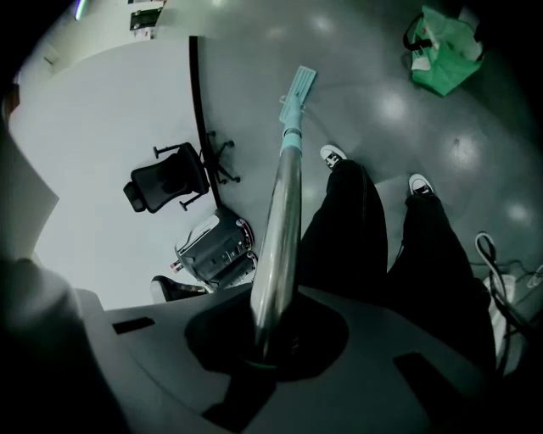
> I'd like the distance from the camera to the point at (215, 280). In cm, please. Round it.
198 cm
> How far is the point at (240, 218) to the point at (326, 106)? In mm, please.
1705 mm
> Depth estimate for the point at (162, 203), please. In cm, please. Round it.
120 cm
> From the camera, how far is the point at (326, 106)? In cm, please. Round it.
51 cm
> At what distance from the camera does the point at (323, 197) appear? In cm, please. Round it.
83 cm
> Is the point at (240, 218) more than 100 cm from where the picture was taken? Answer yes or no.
yes
